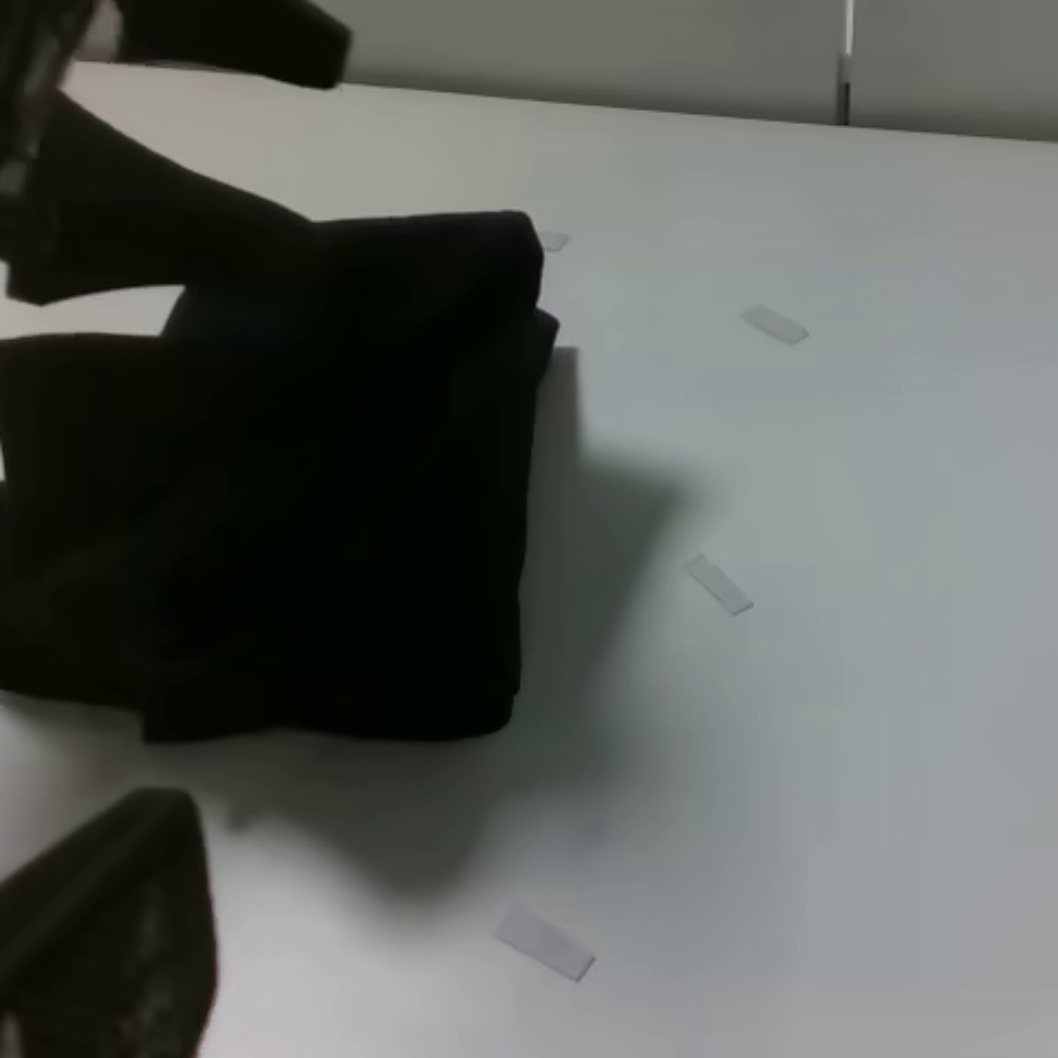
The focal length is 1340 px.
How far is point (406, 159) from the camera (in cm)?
69.6
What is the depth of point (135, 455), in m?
0.44
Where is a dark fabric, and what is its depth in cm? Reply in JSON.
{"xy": [256, 527], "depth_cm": 43.9}
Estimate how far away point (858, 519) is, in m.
0.51
